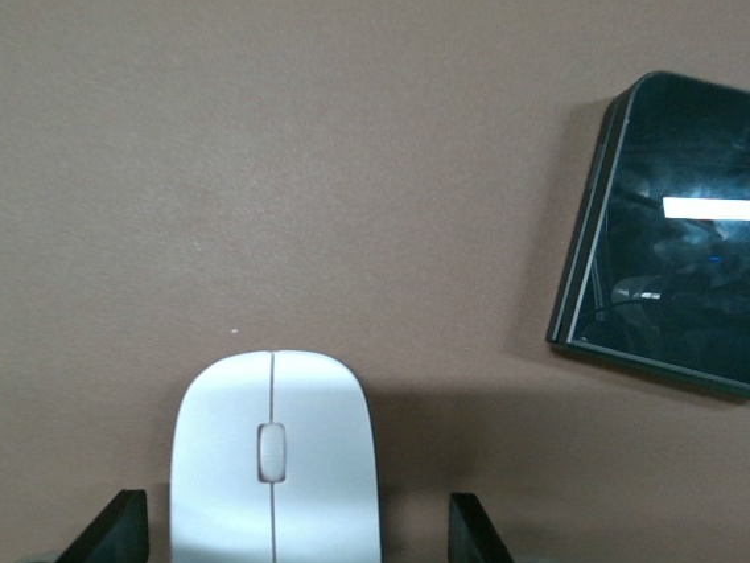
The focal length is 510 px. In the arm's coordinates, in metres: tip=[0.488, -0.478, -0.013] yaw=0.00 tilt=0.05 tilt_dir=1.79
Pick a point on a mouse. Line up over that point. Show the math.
Mouse: at (276, 505)
Spot straight below the gripper: (299, 504)
Offset right in the image ~ -0.004 m
Offset up in the image ~ 0.011 m
Image right, in the arm's axes = (cos(yaw), sin(yaw)) = (cos(0.00), sin(0.00)) = (1.000, 0.000)
Image up, in the arm's axes = (-sin(yaw), cos(yaw)) = (0.000, 1.000)
Move = offset right * image right + offset up * image up = -0.004 * (1.000, 0.000) + 0.011 * (0.000, 1.000) = (-0.004, 0.011) m
Goal = tip + move = (0.488, -0.478) + (-0.004, 0.011) = (0.484, -0.467) m
Distance to move = sqrt((-0.004)**2 + 0.011**2) = 0.012 m
Already lined up (within 0.02 m)? 0.012 < 0.02, so yes
